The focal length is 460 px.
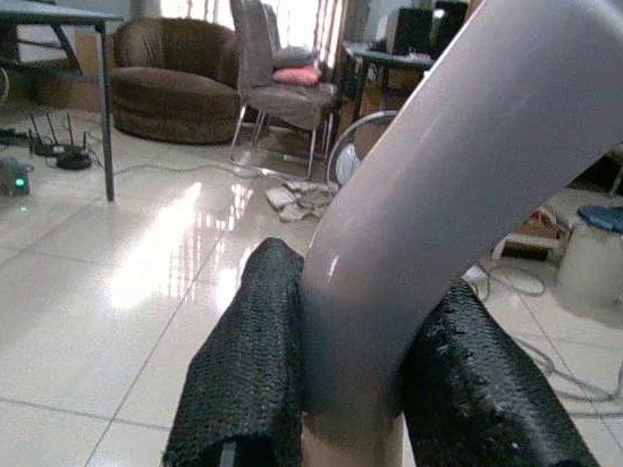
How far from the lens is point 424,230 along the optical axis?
64mm

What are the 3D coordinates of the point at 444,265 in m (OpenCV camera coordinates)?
(0.019, 0.005, 0.066)

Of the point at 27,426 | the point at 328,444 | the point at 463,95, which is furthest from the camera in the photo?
the point at 27,426

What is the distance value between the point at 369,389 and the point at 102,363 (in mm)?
1020

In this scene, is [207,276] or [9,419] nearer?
[9,419]

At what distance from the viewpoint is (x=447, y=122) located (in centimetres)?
6.3

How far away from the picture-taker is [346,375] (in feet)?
0.246

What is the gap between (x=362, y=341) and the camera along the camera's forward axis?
7.1cm

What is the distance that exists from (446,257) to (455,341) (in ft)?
0.041

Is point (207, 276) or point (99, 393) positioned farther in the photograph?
point (207, 276)

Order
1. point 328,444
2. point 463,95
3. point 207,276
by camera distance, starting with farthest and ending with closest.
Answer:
1. point 207,276
2. point 328,444
3. point 463,95

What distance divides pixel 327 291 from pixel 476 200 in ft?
0.085

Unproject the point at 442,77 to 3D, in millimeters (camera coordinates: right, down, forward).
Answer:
(19, -22, 66)

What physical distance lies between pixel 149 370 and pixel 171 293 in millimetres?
294

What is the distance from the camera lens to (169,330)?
108.5cm

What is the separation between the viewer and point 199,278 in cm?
130.6

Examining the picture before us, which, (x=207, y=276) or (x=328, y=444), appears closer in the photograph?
(x=328, y=444)

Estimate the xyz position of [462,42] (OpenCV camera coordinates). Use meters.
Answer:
(0.022, -0.028, 0.066)

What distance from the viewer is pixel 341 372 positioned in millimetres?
75

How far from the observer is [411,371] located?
73 millimetres

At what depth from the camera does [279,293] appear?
7.9 cm
